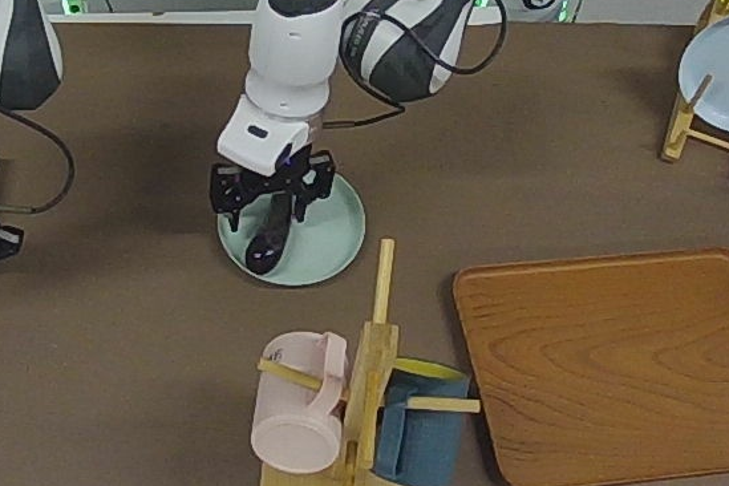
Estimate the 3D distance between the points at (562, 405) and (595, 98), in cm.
47.7
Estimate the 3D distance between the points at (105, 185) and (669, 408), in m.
0.720
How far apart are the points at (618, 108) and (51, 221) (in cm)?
79.4
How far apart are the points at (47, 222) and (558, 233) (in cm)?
64.6
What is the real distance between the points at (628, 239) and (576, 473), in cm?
31.7
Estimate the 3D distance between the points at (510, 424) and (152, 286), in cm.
43.7
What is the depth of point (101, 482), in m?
0.850
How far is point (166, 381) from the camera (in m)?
0.915
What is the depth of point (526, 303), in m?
0.969
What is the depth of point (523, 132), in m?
1.131
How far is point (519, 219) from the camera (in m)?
1.047
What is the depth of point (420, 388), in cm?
68.6
